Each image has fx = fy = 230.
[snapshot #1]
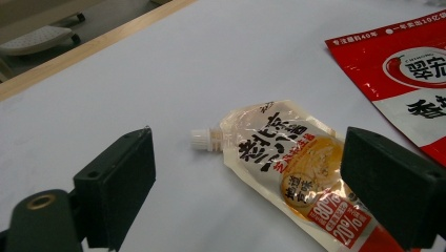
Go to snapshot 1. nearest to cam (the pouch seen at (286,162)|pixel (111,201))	pixel (111,201)
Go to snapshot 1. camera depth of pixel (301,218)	15.1 cm
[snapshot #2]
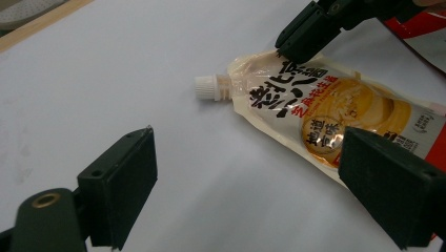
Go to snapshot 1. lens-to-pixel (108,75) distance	28.8 cm
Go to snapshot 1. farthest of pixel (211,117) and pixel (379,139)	pixel (211,117)
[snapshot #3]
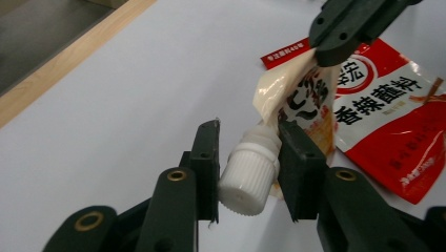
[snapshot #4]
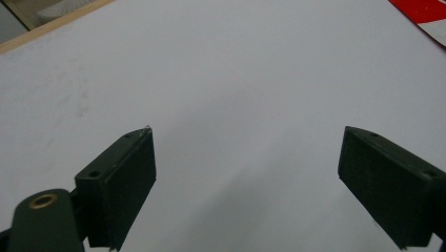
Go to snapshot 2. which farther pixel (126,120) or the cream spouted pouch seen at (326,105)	pixel (126,120)
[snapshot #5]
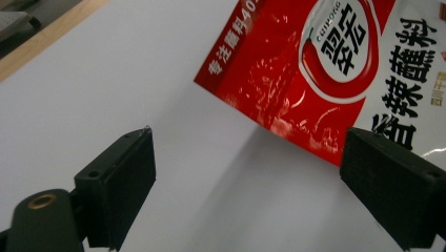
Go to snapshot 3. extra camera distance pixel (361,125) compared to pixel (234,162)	15.2 cm
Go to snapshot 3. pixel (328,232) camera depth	6.4 cm
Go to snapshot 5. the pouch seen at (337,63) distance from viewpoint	15.0 cm
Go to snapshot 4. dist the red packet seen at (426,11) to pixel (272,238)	25.5 cm
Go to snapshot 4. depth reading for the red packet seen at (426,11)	21.6 cm
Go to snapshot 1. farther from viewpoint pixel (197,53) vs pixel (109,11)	pixel (109,11)
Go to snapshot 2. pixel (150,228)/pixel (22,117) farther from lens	pixel (22,117)
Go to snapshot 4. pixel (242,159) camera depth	15.7 cm
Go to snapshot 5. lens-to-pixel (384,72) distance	15.8 cm
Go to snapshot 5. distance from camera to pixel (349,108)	14.9 cm
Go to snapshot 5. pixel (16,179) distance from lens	20.0 cm
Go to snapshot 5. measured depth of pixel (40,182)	19.6 cm
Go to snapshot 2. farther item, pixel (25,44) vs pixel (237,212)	pixel (25,44)
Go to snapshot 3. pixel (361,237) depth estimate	4.8 cm
